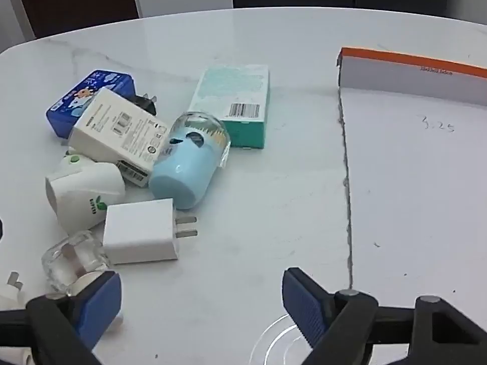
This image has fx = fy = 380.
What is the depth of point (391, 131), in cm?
32.6
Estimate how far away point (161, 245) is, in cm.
25.1
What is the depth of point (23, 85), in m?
0.49
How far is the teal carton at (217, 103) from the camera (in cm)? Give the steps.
True size ≈ 7.0 cm
Opposite edges: (191, 101), (266, 107)
Size in pixels = √((266 − 191)² + (107 − 101)²) = 75 px
Distance = focal length × true size / size in pixels = 380 × 7.0 / 75 = 35.5 cm
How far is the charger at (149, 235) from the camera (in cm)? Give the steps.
True size ≈ 4.3 cm
Opposite edges: (146, 201), (152, 261)
Size in pixels = √((152 − 146)² + (261 − 201)²) = 60 px
Distance = focal length × true size / size in pixels = 380 × 4.3 / 60 = 27.2 cm
